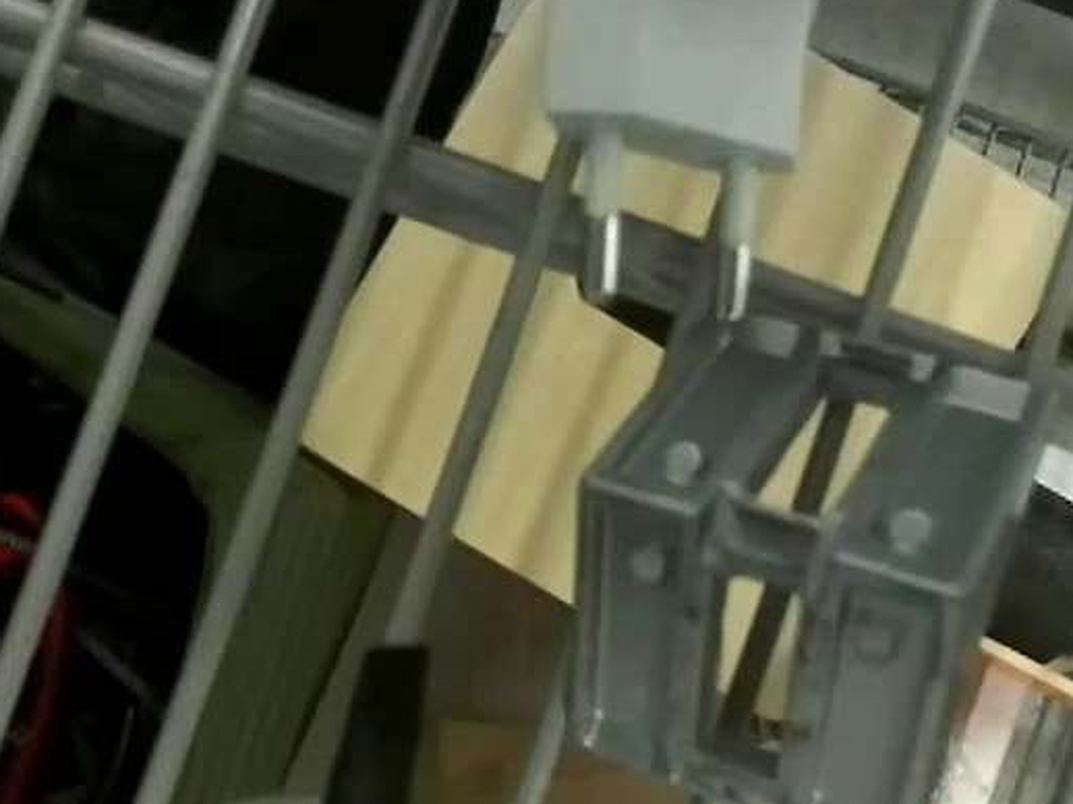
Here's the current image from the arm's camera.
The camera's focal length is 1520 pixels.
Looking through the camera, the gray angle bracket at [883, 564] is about 16.4 cm away.
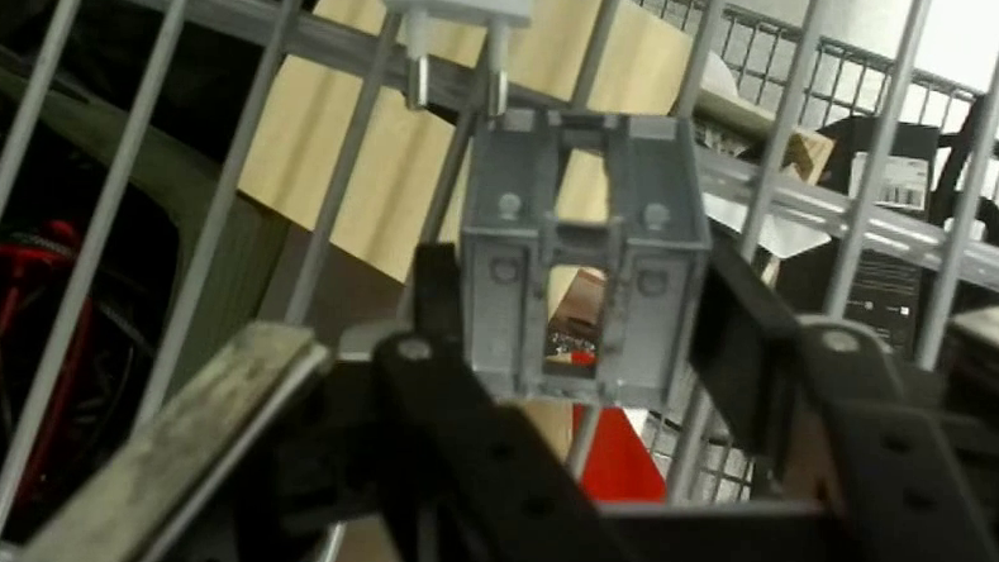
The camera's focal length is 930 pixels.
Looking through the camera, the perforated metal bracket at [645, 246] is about 16.0 cm away.
